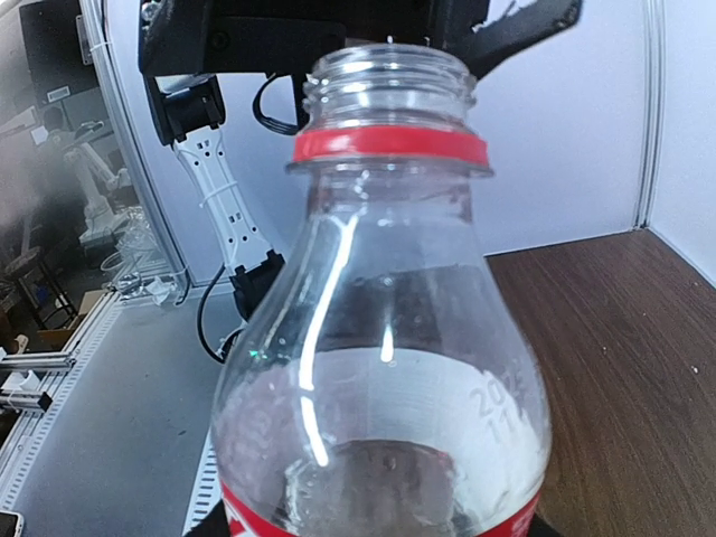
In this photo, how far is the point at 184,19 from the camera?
0.071 metres

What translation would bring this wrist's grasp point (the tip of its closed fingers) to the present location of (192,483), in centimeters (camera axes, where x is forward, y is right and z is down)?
(27.8, -20.5, 20.5)

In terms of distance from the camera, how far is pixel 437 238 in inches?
2.46

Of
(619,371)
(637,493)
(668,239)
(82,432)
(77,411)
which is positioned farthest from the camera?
(668,239)

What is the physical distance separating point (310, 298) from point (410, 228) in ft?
0.065

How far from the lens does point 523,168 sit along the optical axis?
0.643 meters

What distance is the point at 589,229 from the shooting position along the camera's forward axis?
0.716m

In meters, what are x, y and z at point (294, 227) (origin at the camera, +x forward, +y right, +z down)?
(0.702, -0.129, -0.072)

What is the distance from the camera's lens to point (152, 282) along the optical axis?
0.722 meters

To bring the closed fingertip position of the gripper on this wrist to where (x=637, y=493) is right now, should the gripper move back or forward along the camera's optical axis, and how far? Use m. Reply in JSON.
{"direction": "forward", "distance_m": 0.174}

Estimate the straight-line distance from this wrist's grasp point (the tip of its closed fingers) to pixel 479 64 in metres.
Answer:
0.123

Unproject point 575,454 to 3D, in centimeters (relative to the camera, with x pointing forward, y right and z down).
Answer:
(32.8, 22.7, 20.1)

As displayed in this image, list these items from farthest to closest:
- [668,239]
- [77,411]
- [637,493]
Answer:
1. [668,239]
2. [77,411]
3. [637,493]

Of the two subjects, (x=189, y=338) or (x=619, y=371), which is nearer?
(x=619, y=371)

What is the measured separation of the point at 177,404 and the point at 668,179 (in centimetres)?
97.6

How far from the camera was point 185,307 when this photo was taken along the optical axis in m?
0.694

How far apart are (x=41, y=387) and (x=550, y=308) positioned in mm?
939

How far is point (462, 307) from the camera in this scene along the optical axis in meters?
0.062

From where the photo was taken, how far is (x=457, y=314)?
0.061 meters

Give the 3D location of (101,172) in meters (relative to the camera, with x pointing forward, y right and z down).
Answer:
(1.039, -0.880, -0.313)

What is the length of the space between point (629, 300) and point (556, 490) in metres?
0.346

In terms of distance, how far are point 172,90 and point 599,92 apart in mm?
707

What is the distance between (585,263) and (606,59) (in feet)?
1.273

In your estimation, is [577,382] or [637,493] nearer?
[637,493]

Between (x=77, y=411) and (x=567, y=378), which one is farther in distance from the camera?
(x=77, y=411)

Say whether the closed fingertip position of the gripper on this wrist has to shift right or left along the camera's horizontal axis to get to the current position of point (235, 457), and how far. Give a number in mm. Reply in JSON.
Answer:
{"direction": "left", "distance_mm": 24}

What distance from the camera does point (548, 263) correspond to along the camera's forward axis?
0.619 m
